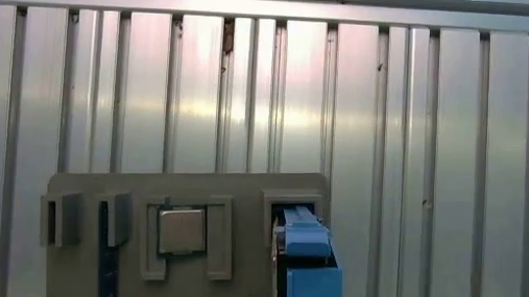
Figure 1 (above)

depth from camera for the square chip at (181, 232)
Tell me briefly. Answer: Along the camera's viewing axis, the square chip at (181, 232) is 29.4 cm out.
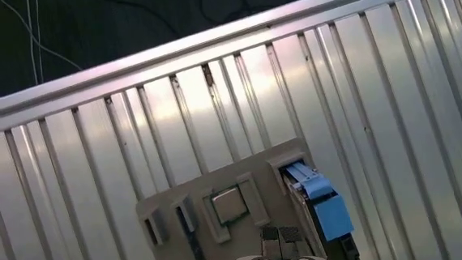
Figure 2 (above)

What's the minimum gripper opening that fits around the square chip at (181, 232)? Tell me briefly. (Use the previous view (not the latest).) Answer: For the square chip at (181, 232), the width is 3.2 cm.
